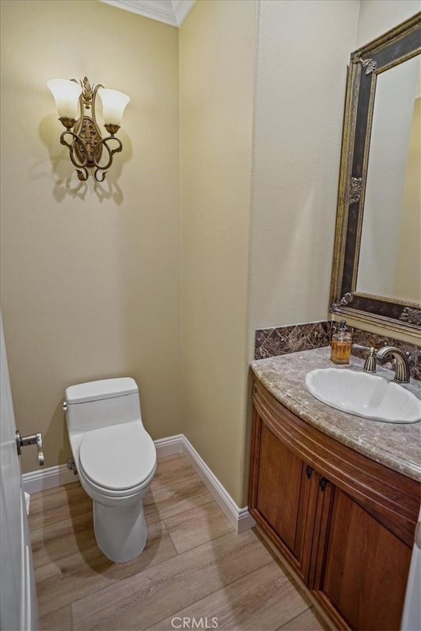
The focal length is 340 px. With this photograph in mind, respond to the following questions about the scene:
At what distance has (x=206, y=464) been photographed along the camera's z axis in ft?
6.89

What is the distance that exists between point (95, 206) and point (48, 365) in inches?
36.6

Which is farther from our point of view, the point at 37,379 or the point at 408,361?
the point at 37,379

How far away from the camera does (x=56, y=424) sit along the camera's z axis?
2.03 meters

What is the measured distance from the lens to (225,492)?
1.88 metres

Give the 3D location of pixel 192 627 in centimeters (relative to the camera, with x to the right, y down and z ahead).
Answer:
(-7, 123, 136)

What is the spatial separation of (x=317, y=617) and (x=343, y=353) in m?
1.07

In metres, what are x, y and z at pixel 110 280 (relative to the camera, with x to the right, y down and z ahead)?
(-0.59, -0.20, 2.02)

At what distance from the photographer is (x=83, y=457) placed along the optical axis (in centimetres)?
165

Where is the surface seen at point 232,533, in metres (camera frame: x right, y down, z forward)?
(0.11, 1.13, 1.78)

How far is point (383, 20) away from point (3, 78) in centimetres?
172

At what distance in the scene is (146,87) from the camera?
1923mm

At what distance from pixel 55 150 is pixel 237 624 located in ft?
7.55

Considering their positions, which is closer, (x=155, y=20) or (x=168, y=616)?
(x=168, y=616)

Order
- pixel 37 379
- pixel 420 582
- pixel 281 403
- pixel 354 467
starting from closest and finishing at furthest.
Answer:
pixel 420 582
pixel 354 467
pixel 281 403
pixel 37 379

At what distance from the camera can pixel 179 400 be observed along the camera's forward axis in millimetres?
2396

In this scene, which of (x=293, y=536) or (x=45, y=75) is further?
(x=45, y=75)

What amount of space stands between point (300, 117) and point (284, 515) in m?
1.71

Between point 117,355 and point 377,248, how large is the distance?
155 centimetres

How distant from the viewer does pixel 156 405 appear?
7.60 ft

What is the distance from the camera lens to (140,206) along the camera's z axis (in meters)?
2.03

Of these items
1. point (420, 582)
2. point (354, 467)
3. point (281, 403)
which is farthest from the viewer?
point (281, 403)

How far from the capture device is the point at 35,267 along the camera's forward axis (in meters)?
1.83
